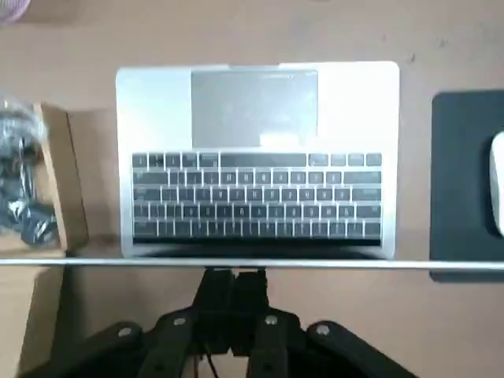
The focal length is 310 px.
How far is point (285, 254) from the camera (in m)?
0.337
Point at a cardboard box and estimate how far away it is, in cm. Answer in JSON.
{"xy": [57, 173], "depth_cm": 31.3}
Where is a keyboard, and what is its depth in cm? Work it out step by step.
Pixel: (190, 194)
Opposite edges: (132, 197), (381, 195)
Span in the image = √((381 − 132)² + (197 − 195)²) = 249 px
True span ≈ 27.5 cm
Depth = focal length × true span / span in the image = 310 × 27.5 / 249 = 34.2 cm
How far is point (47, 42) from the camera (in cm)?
34.2
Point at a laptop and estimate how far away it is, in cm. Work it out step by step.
Pixel: (270, 161)
Opposite edges: (119, 167), (396, 162)
Span in the image = √((396 − 119)² + (167 − 162)²) = 277 px
True span ≈ 30.5 cm
Depth = focal length × true span / span in the image = 310 × 30.5 / 277 = 34.1 cm
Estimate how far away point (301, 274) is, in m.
0.342
